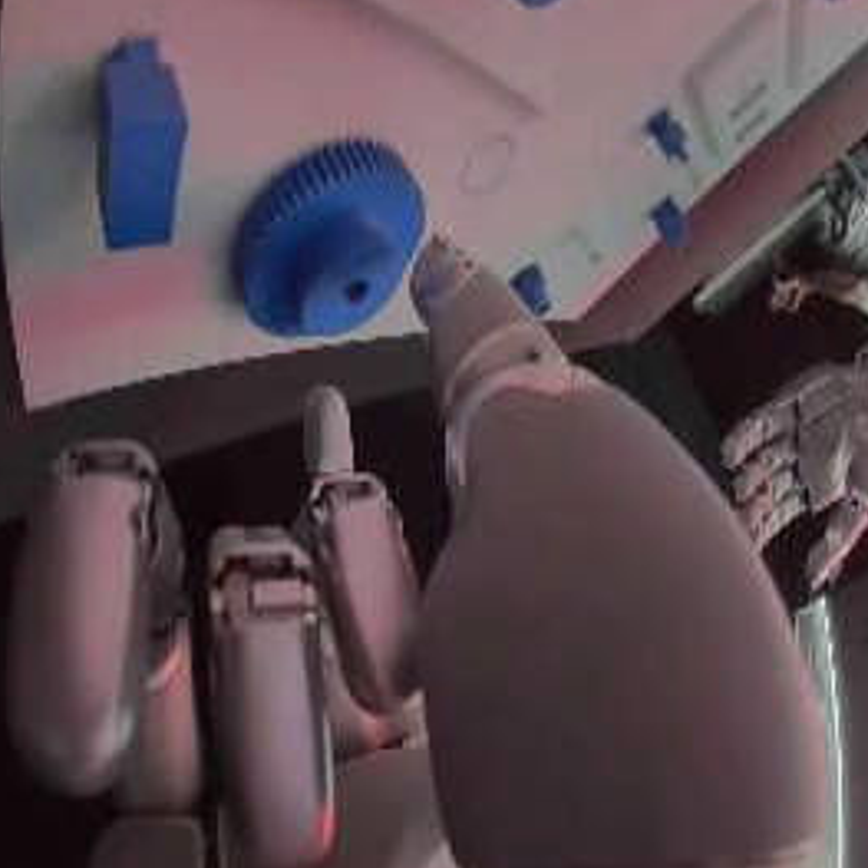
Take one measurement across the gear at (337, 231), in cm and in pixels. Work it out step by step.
Real span: about 5.7 cm
Opposite edges: (250, 319), (404, 165)
Span in the image = sqrt((404 - 250)^2 + (319 - 165)^2) = 218 px
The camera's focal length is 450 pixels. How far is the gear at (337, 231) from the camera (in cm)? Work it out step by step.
Depth = focal length * real span / span in the image = 450 * 5.7 / 218 = 11.8 cm
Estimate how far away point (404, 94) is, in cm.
10.2
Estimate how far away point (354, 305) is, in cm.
13.3
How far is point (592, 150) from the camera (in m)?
0.174
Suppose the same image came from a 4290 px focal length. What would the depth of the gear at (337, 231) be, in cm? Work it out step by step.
Depth = focal length * real span / span in the image = 4290 * 5.7 / 218 = 112.2 cm
